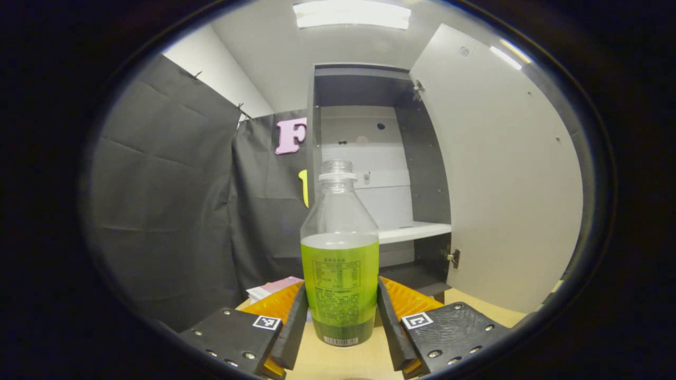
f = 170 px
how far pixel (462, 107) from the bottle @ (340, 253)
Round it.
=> 44 cm
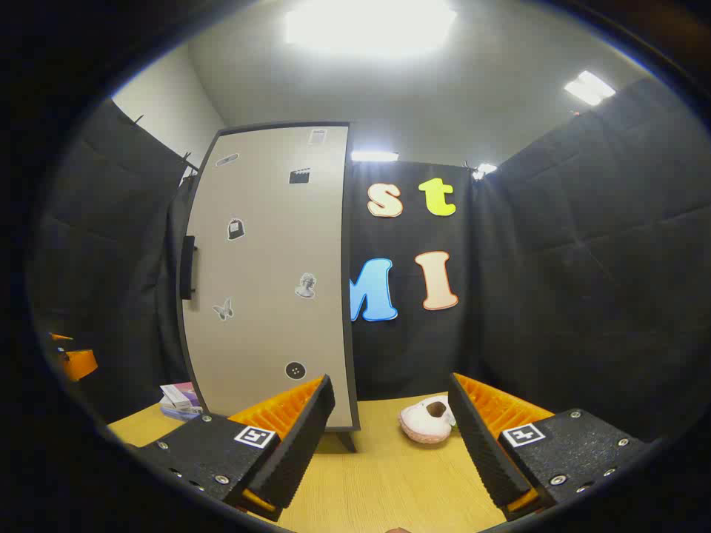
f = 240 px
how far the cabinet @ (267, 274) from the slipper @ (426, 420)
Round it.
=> 51 cm
